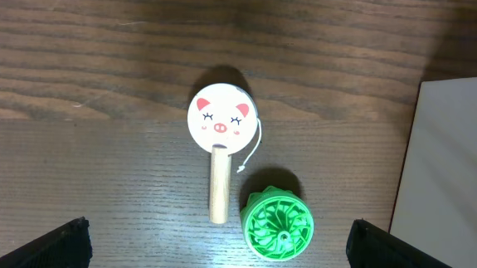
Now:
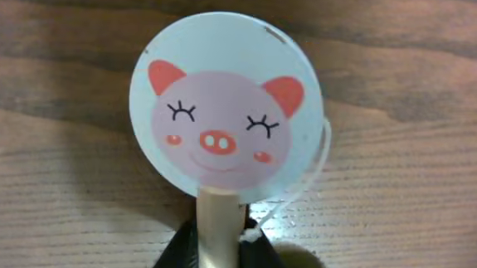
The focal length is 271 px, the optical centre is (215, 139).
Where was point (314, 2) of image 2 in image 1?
[285, 70]
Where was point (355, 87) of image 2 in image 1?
[304, 103]
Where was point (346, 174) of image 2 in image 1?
[303, 143]
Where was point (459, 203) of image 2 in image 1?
[360, 163]
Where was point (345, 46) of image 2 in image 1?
[298, 86]
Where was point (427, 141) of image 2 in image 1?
[339, 129]
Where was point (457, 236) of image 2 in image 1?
[363, 183]
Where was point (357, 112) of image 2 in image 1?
[306, 114]
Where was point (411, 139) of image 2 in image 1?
[331, 128]
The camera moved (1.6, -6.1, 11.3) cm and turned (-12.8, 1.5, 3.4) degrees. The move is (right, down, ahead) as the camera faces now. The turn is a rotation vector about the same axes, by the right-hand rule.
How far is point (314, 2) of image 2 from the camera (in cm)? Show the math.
Same point in image 1: (285, 70)
Lens distortion: small
With the camera's turn undone = (285, 70) rotated by (12.8, -1.5, -3.4) degrees = (277, -3)
Disparity in x = 277 - 314 = -37 px
Pixels from centre = 277 - 215 = 62 px
Depth = (focal length * move right - pixels from centre * move ahead) / disparity = (271 * 1.6 - 62 * 11.3) / (-37) = (433.6 - 700.6) / (-37) = -267 / (-37) = 7.2 cm
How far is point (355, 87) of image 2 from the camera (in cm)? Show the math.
Same point in image 1: (304, 103)
Lens distortion: small
With the camera's turn undone = (304, 103) rotated by (12.8, -1.5, -3.4) degrees = (297, 34)
Disparity in x = 297 - 355 = -58 px
Pixels from centre = 297 - 215 = 82 px
Depth = (focal length * move right - pixels from centre * move ahead) / disparity = (271 * 1.6 - 82 * 11.3) / (-58) = (433.6 - 926.6) / (-58) = -493 / (-58) = 8.5 cm
